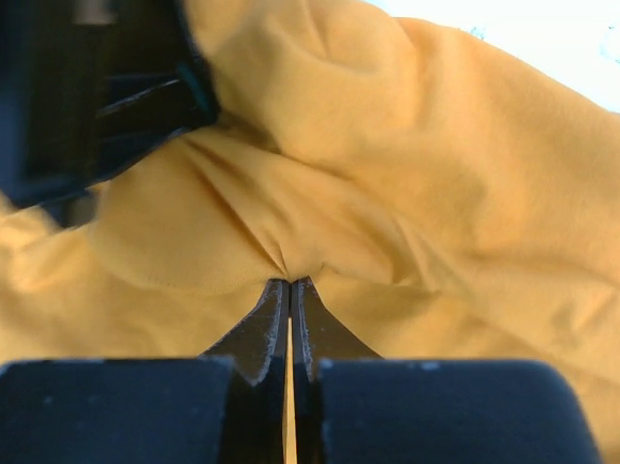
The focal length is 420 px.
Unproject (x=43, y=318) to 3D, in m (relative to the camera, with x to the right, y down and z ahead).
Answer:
(-0.126, 0.041, 0.194)

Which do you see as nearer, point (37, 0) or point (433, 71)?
point (37, 0)

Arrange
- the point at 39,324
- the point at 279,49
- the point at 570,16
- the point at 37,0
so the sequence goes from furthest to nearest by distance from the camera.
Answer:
the point at 39,324 → the point at 570,16 → the point at 279,49 → the point at 37,0

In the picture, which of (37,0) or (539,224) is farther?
(539,224)

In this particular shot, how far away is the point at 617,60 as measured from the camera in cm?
16.9

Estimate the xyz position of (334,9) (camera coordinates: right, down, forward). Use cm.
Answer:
(0.9, -8.2, 15.2)

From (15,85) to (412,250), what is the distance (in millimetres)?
132

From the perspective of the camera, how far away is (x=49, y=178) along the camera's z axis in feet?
0.299

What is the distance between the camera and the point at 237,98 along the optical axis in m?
0.161

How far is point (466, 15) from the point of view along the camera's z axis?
177 millimetres

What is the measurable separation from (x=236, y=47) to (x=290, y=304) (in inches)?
3.83

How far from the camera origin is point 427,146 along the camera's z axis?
6.01 inches

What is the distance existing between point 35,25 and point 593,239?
177 millimetres

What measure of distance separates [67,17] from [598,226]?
17.2cm

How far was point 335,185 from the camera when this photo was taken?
162mm

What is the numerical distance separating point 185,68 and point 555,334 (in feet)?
0.533

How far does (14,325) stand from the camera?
0.194 m

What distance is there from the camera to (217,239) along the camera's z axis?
0.171 m

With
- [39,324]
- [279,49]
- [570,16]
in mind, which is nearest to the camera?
[279,49]

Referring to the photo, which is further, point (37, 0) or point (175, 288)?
point (175, 288)

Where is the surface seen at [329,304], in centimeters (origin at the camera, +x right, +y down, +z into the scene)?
(0.8, 3.0, 17.4)

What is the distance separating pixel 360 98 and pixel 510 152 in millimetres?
61

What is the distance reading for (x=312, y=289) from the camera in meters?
0.127
